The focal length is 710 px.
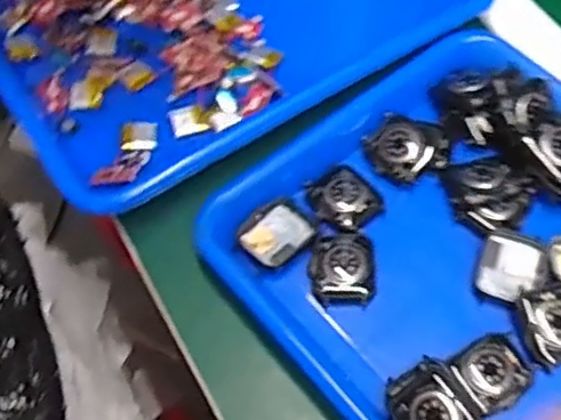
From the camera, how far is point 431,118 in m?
0.47

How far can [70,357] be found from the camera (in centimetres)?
54.5

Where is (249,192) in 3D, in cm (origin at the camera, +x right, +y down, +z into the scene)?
(-1.7, -1.0, 43.3)

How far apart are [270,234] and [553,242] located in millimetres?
169

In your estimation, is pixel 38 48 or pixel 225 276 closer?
pixel 225 276

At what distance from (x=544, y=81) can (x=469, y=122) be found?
0.05 meters

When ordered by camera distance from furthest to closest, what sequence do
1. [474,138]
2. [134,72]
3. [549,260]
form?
1. [134,72]
2. [474,138]
3. [549,260]

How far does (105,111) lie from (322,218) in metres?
0.17

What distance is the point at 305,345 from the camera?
0.39 meters

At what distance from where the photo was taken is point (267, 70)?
48.7cm

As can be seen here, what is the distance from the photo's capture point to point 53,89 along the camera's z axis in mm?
498

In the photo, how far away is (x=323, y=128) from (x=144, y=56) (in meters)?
0.14

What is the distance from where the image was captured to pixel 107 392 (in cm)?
59.2

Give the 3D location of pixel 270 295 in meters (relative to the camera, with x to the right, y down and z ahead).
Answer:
(-0.005, 0.049, 0.404)

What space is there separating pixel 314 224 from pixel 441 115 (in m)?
0.12

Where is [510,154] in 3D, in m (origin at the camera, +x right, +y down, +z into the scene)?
(0.144, -0.034, 0.431)

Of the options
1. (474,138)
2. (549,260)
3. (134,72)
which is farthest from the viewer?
(134,72)

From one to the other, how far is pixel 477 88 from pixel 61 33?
0.942ft

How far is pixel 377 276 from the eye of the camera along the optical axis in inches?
16.04

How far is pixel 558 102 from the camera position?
1.399 feet

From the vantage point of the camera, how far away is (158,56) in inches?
19.94

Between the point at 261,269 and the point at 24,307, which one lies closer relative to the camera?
the point at 261,269

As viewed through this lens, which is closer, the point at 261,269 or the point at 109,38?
the point at 261,269
